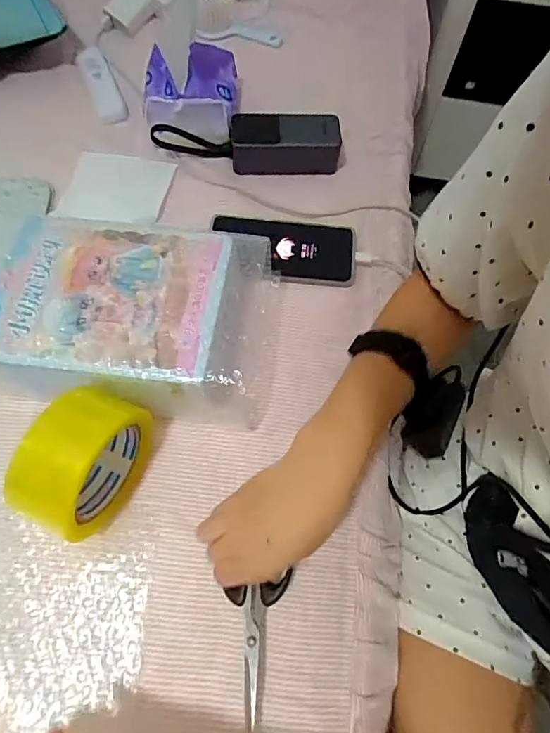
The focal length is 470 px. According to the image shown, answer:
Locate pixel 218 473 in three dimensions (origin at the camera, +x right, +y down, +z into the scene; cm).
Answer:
(-5.0, 9.5, 42.6)

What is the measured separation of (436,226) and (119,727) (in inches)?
16.84

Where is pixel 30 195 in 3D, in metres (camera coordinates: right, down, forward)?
(-0.282, -0.200, 0.539)

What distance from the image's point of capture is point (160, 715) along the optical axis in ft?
1.180

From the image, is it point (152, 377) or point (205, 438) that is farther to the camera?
point (205, 438)

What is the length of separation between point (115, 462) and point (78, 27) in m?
0.828

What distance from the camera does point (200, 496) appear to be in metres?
0.417

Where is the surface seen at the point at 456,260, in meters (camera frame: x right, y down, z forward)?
(0.129, -0.076, 0.323)

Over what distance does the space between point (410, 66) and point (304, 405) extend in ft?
1.990

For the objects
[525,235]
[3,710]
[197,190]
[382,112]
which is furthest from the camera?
[382,112]

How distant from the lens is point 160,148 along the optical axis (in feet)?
1.837

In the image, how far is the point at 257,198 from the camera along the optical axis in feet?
1.778

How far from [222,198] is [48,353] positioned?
272mm

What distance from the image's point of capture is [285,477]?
0.333 meters

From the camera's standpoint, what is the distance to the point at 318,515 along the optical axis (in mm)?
322

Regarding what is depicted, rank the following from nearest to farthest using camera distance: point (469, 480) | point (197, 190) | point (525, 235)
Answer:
point (525, 235) → point (469, 480) → point (197, 190)

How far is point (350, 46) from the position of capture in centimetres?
67.9

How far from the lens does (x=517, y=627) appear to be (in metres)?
0.424

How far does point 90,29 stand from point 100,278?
68.6 centimetres

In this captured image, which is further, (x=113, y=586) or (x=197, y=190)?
(x=197, y=190)

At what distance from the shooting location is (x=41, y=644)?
369 millimetres

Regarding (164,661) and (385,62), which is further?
(385,62)

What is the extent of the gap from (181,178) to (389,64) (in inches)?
16.15
